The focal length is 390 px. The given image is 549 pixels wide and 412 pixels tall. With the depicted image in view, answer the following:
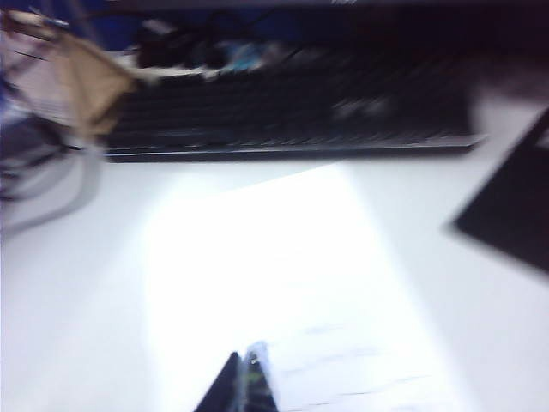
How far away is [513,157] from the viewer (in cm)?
37.2

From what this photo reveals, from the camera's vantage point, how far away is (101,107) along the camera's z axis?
1.727 ft

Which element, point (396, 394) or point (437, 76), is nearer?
point (396, 394)

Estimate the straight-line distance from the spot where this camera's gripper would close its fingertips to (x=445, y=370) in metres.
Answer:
0.215

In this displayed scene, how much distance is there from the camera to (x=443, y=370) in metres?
0.260

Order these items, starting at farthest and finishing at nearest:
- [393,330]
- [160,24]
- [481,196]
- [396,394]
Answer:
[160,24]
[481,196]
[393,330]
[396,394]

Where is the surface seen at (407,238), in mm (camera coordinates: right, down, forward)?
(110, 29, 336)

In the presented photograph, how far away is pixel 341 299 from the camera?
0.311 m

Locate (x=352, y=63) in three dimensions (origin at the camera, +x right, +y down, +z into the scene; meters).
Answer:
(0.085, -0.164, 0.452)

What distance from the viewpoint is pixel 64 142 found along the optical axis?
0.548m

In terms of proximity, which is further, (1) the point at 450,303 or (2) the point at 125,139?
(2) the point at 125,139

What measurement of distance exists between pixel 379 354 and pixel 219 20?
0.478m

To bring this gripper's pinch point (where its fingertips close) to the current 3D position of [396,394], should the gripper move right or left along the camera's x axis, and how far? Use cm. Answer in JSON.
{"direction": "right", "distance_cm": 8.6}

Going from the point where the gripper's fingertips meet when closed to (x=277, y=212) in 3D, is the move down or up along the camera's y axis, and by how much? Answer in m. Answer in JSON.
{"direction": "up", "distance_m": 0.030}

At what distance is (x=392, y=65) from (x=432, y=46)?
48 mm

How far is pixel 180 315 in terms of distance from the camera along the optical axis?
0.331 metres

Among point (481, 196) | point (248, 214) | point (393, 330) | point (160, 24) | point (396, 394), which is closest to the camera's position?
point (396, 394)

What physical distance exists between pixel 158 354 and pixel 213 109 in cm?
28.1

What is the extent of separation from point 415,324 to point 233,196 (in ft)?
0.724

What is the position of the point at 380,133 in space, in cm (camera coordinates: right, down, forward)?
(10.0, -7.1, 38.7)

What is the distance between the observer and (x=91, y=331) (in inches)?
13.40

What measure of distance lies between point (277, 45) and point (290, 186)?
263mm

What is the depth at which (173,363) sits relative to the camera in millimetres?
304

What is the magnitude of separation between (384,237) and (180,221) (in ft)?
0.680

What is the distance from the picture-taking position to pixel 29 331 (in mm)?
355

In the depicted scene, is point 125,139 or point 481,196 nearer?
point 481,196

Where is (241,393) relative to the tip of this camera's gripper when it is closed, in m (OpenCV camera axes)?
(0.000, 0.009, 0.000)
